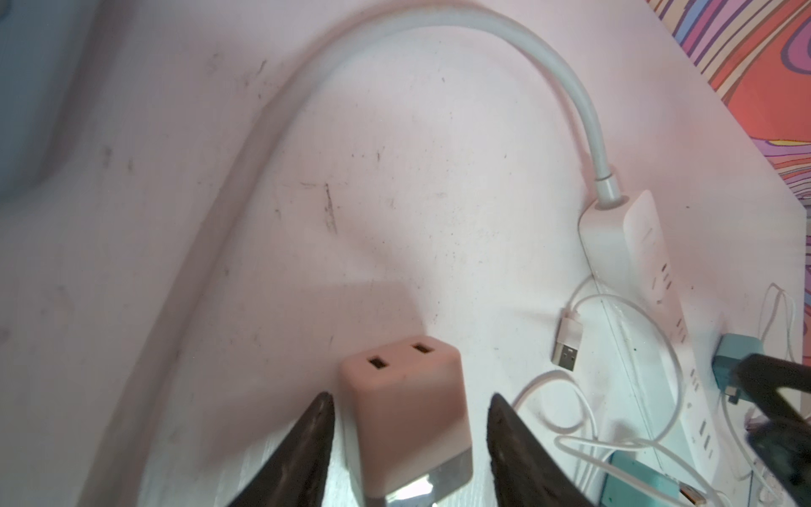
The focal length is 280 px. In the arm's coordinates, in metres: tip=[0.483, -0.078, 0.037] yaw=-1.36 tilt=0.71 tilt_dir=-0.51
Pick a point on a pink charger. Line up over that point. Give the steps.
Pink charger: at (404, 421)
Spot straight below the gripper: (407, 409)
Gap right in the image: about -0.002 m
Gap up in the image: about -0.002 m
Image right, in the arm's axes = (cos(yaw), sin(yaw)) = (cos(-1.36), sin(-1.36)) = (0.209, -0.978)
Image up, in the arm's axes = (-sin(yaw), cos(yaw)) = (0.978, 0.209)
Move = gap right * image right + gap up * image up = -0.002 * (0.209, -0.978) + (-0.002) * (0.978, 0.209) = (-0.002, 0.002) m
New position = tip + move = (0.483, -0.078) + (-0.002, 0.002) = (0.481, -0.076) m
Length of the move = sqrt((-0.002)^2 + 0.002^2) = 0.003 m
Lined up before moving (within 0.02 m)? 0.003 < 0.02, so yes
